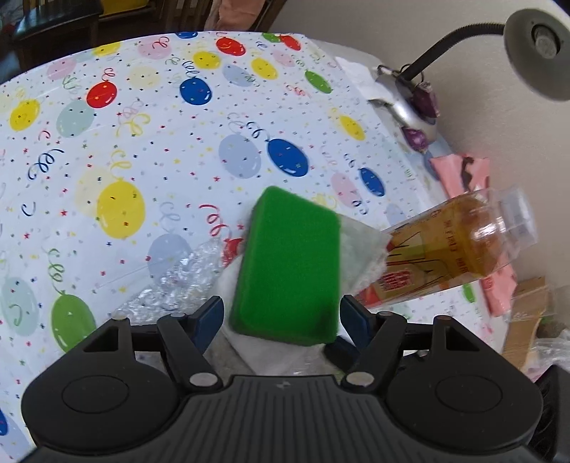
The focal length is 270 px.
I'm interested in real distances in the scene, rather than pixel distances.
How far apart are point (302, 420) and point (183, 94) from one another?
0.296 metres

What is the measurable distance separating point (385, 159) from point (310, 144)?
13.6cm

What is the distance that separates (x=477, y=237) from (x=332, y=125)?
0.251 m

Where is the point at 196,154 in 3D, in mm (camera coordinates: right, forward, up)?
(-80, 230, 78)

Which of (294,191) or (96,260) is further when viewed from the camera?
(294,191)

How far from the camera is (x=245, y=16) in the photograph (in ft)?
2.047

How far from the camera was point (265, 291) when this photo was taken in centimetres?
14.0

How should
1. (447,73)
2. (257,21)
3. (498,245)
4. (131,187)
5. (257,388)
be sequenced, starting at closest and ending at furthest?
(257,388) → (498,245) → (131,187) → (447,73) → (257,21)

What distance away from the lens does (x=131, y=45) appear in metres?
0.230

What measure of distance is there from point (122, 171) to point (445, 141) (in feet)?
2.297

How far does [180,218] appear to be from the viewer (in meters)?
0.206

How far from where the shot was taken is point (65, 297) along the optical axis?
14.5cm

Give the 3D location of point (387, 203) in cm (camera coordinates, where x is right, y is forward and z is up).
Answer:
(13.7, 32.9, 4.5)

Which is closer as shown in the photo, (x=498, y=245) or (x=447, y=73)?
(x=498, y=245)

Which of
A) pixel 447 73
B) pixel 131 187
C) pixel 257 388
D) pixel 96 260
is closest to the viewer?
pixel 257 388

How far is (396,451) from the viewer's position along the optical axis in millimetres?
34

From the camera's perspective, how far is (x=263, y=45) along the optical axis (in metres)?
0.331

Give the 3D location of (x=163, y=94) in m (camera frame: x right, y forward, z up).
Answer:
(-0.125, 0.232, 0.151)

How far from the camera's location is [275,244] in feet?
0.516

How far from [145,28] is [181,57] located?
1423 millimetres

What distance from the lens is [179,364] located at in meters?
0.063

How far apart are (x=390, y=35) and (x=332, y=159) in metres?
0.540
